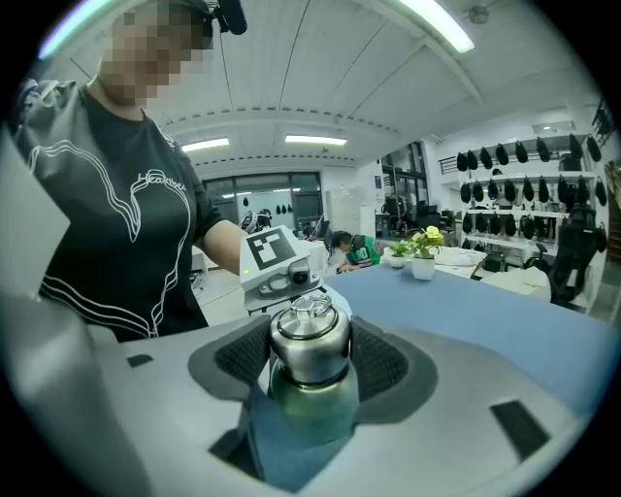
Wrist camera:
How far off is the steel lid at 308,334 from whoever took this picture? Roughly is fine. Reply in plain English. -> Maybe 7 cm.
Is it the case that the spot at 227,160 lies farther from the camera than the spot at 407,150? Return a boolean. -> false
Please compute the straight-line distance between the steel lid at 308,334 and the spot at 278,140. Roughly is fine. Reply in plain English. -> Just about 362 cm.
What's the depth to the spot at 278,140? Roughly is fine. Reply in plain English. -> The spot at 278,140 sits about 275 cm away.
Which of these two is further from the camera: the spot at 439,294, the spot at 274,183? Reply in plain English. -> My answer is the spot at 274,183.
Is the spot at 380,188 further away from the camera than the spot at 200,143? Return a boolean. -> true
